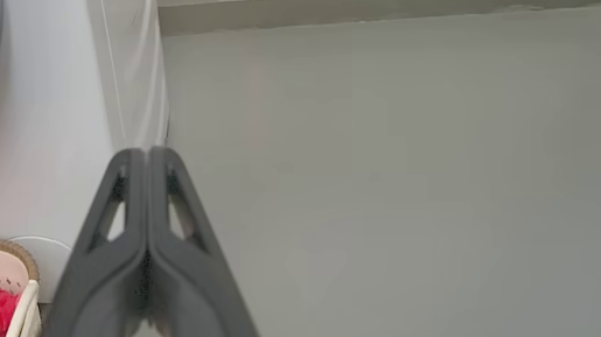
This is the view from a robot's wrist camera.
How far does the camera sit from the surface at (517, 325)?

About 73.9 centimetres.

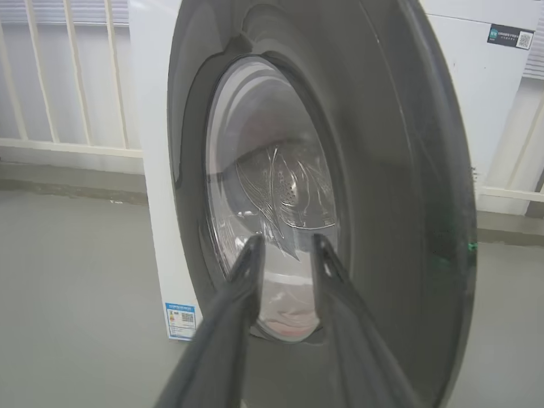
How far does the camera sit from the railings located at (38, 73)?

About 142.1 centimetres.

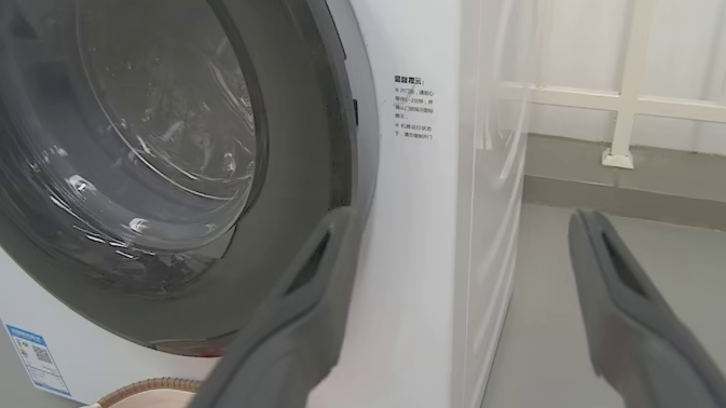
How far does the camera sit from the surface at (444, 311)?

About 47.0 centimetres.

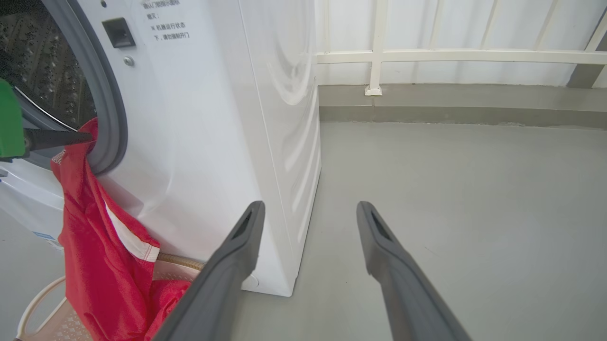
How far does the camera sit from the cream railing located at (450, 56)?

About 94.3 centimetres.

